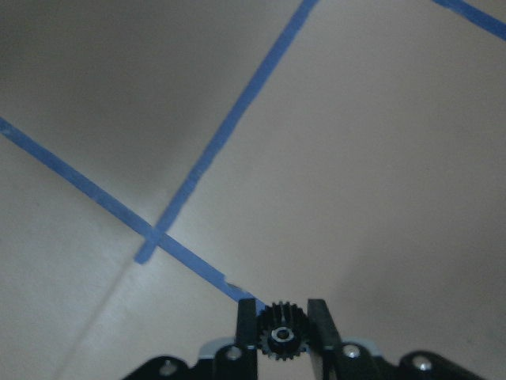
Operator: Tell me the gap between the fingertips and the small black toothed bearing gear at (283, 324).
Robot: 1.4 centimetres.
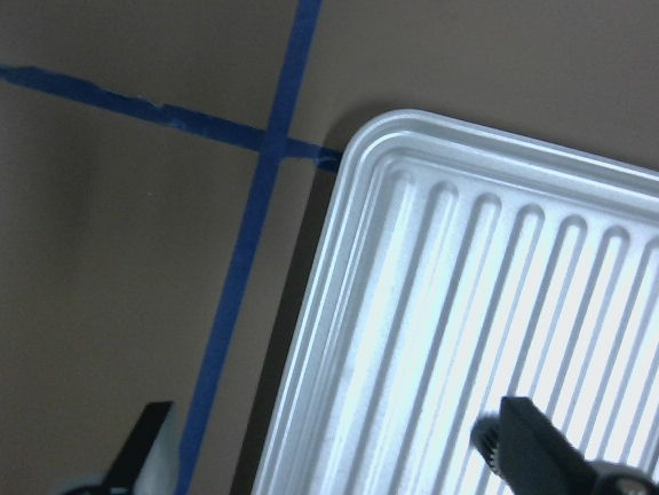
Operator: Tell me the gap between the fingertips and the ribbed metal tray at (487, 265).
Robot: 11.8 centimetres.
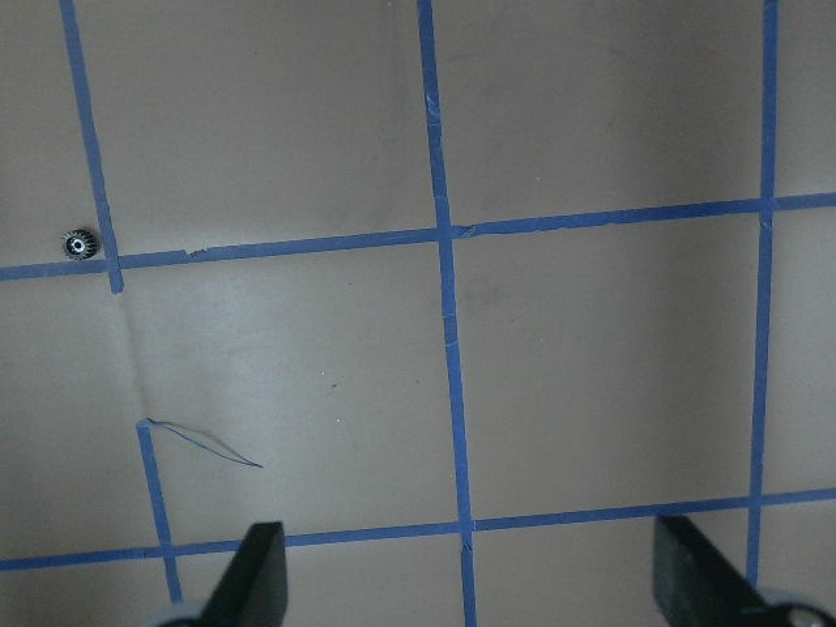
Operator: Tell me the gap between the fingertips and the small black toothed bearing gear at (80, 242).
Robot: 39.6 centimetres.
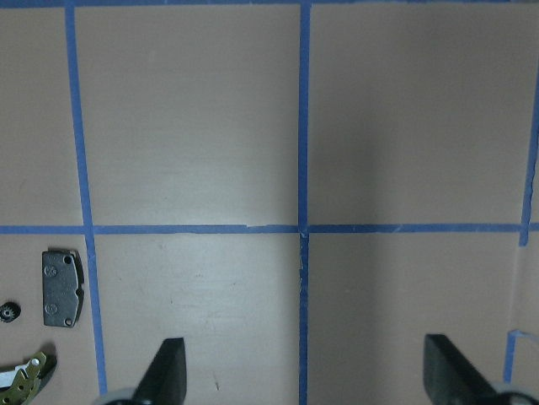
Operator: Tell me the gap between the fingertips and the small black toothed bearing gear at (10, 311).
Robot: 42.9 centimetres.
